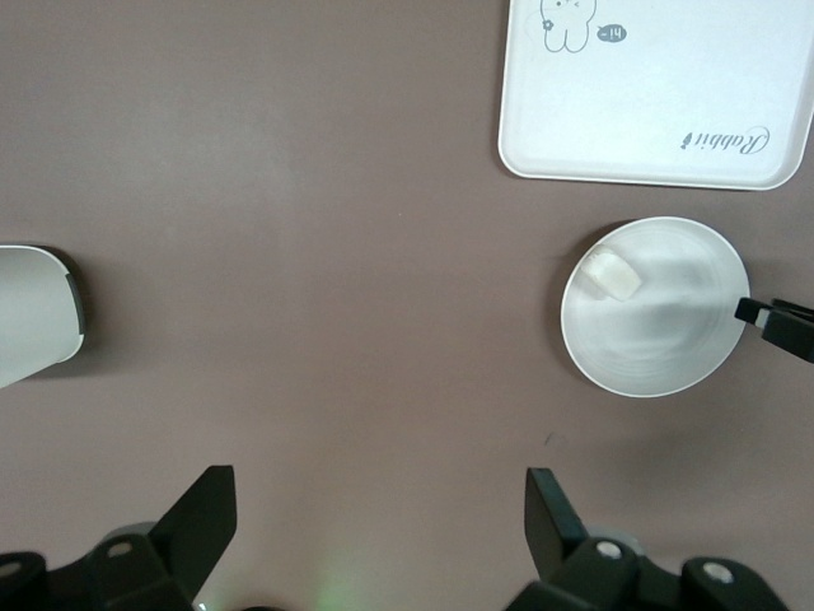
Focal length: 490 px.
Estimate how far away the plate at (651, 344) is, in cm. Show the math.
True size: about 19.8 cm
Edge pixels: (655, 218), (655, 396)
Size in the image = 396 - 218 = 178 px
Distance = focal length * true size / size in the image = 490 * 19.8 / 178 = 54.5 cm
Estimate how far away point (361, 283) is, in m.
0.550
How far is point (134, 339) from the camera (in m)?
0.575
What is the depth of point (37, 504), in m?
0.635
